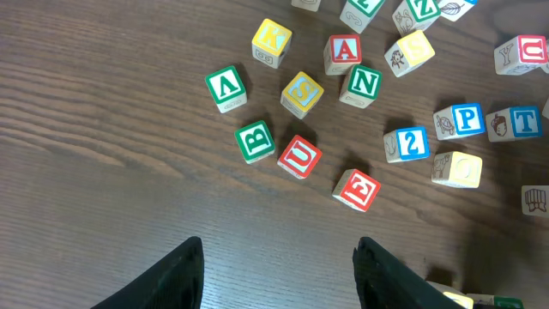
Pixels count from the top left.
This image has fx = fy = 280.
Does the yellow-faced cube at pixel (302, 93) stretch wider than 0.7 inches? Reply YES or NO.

YES.

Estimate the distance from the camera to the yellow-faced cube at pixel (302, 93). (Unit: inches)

10.3

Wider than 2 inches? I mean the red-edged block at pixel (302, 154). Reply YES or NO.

NO.

